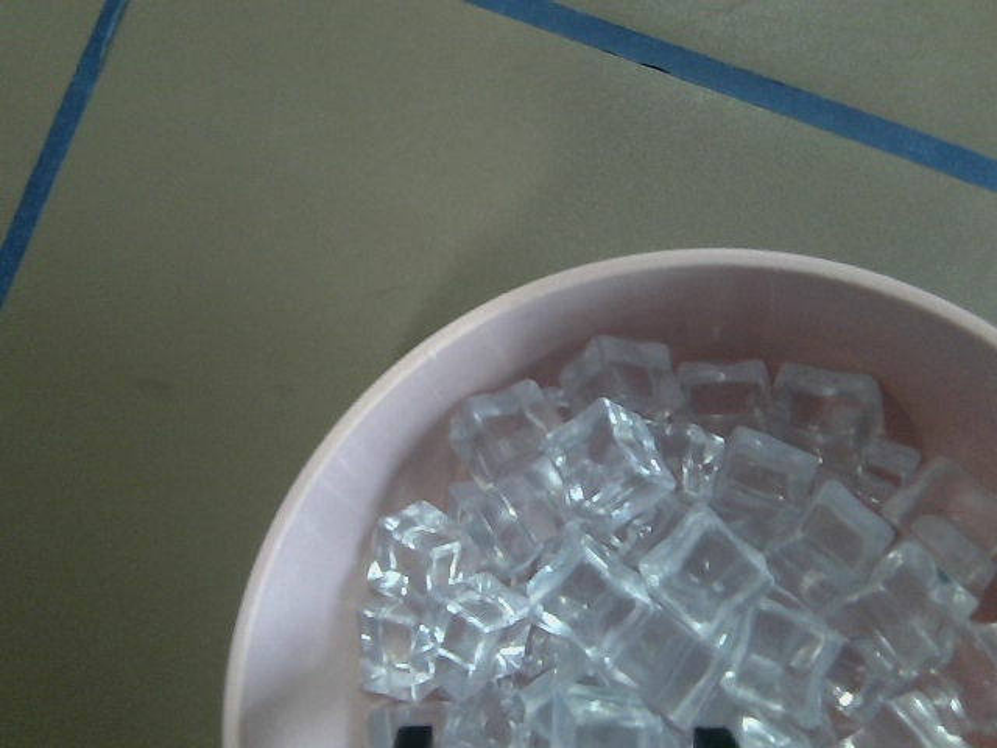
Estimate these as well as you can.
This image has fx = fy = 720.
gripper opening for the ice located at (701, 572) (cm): 2.5
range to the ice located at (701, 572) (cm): 18.1
